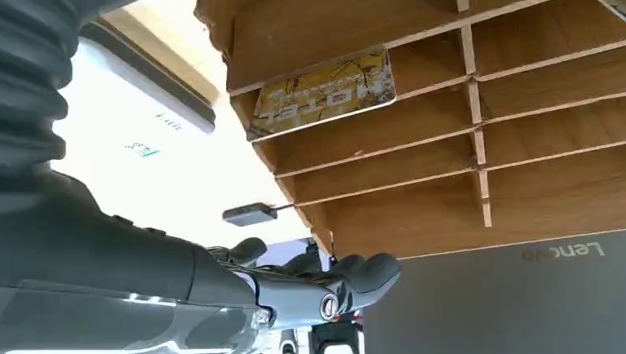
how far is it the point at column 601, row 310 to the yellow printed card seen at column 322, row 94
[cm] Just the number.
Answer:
29.6
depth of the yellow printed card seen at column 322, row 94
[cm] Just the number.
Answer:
12.9
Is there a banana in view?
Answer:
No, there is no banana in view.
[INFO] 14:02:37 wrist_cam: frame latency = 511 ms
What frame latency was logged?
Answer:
511 ms
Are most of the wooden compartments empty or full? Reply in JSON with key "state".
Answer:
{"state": "empty"}
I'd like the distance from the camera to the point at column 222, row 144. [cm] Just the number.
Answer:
35.7
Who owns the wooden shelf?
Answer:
Can't tell from the photo.
